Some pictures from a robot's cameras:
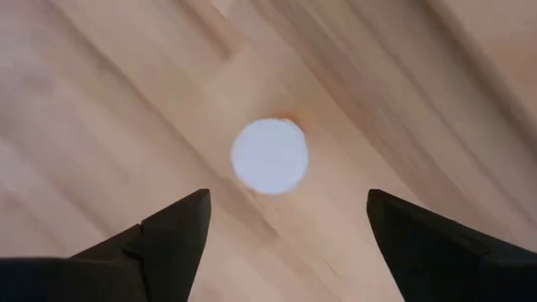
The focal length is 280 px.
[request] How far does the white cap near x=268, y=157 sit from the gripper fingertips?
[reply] 4.9 centimetres
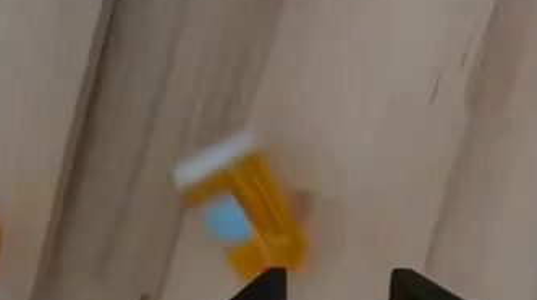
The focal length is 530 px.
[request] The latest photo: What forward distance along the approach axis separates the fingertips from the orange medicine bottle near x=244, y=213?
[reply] 16.5 centimetres
